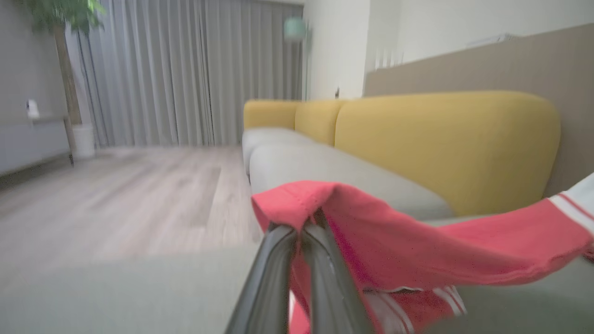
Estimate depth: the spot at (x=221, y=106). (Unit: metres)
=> 3.30 m.
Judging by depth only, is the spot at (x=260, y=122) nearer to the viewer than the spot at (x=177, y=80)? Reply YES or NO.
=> YES.
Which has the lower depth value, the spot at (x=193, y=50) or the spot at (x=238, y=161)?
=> The spot at (x=238, y=161).
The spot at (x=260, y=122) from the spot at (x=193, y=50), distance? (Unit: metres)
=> 1.48 m.
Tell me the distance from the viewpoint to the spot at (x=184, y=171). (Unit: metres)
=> 2.07 m.
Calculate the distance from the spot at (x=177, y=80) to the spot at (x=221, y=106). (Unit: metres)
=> 0.65 m.
